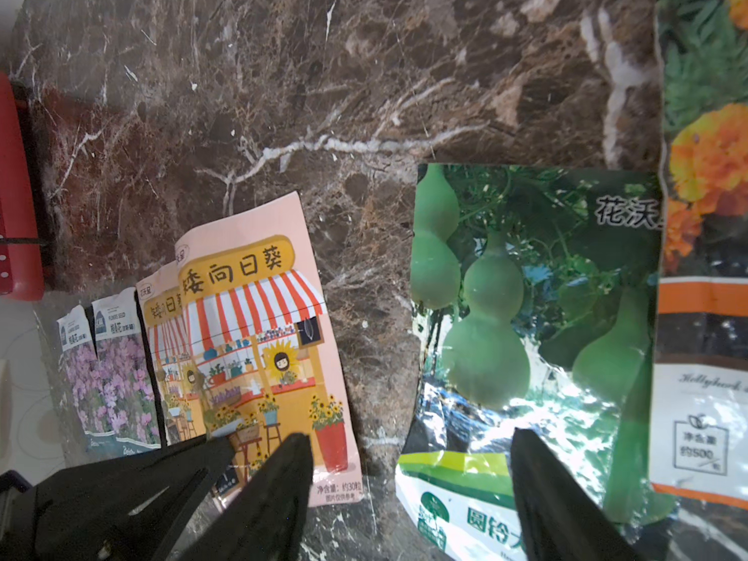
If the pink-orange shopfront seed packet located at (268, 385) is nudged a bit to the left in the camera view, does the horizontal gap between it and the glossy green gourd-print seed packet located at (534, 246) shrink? No.
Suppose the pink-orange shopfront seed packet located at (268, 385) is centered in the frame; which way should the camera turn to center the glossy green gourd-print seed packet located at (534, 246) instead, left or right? Right.
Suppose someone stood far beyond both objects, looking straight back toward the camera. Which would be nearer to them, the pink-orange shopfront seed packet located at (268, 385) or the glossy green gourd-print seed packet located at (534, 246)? The pink-orange shopfront seed packet.
